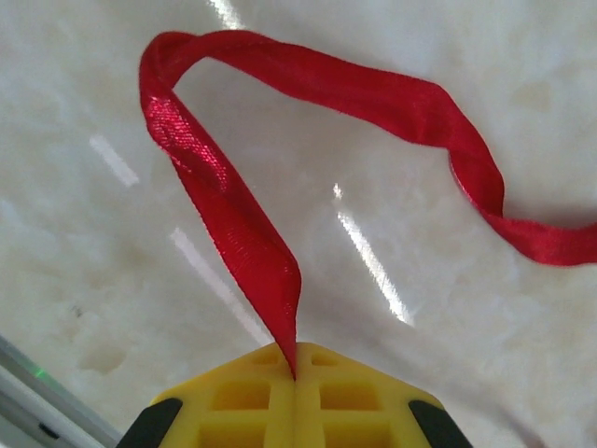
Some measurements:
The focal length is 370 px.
Of the spot at pixel (402, 42) and the spot at pixel (265, 339), which lies nearer to the camera?
[A] the spot at pixel (402, 42) [B] the spot at pixel (265, 339)

[A]

Checking: how far is the spot at pixel (291, 218) from my camera right now?
[A] 127 mm [B] 544 mm [C] 263 mm

[A]

As seen in the photo, which lies farther from the camera: the spot at pixel (443, 308) or the spot at pixel (343, 396)?
[A] the spot at pixel (343, 396) [B] the spot at pixel (443, 308)

[B]

Along the viewing direction, how far away is the spot at pixel (450, 49)?
[A] 157 mm [B] 110 mm

[B]

